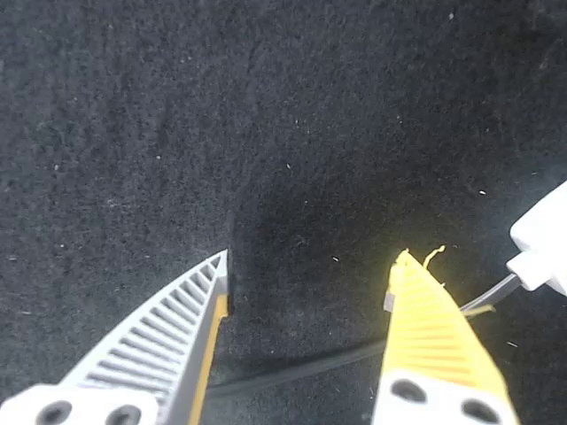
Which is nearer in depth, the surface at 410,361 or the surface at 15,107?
That's the surface at 410,361.
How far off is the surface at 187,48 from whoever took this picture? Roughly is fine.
About 0.12 m from the camera.
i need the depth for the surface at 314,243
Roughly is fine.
The camera is 0.14 m from the surface at 314,243.
